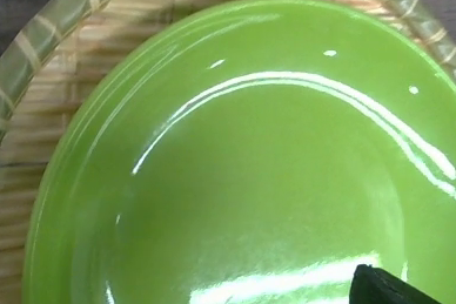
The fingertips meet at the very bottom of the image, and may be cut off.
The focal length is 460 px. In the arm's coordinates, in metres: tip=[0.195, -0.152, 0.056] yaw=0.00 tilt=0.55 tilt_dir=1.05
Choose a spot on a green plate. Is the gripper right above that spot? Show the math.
Green plate: at (275, 146)
Where the gripper would land: (132, 258)
Error right in the image ≈ 0.045 m
Error up in the image ≈ 0.031 m
Image right, in the arm's axes = (cos(yaw), sin(yaw)) = (cos(0.00), sin(0.00)) = (1.000, 0.000)
Image up, in the arm's axes = (-sin(yaw), cos(yaw)) = (0.000, 1.000)
Move = error right * image right + error up * image up = 0.045 * (1.000, 0.000) + 0.031 * (0.000, 1.000) = (0.045, 0.031) m
Target = tip + move = (0.195, -0.152) + (0.045, 0.031) = (0.240, -0.121) m
Length of the move = sqrt(0.045^2 + 0.031^2) = 0.055 m
Lined up (within 0.02 m)? 0.055 >= 0.02, so no
